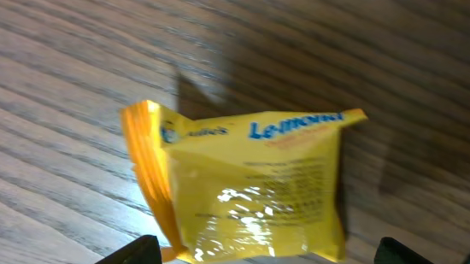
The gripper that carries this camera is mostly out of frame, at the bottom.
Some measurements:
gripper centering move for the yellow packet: Left by 0.8 cm and up by 2.8 cm.
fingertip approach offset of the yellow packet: 0.5 cm.
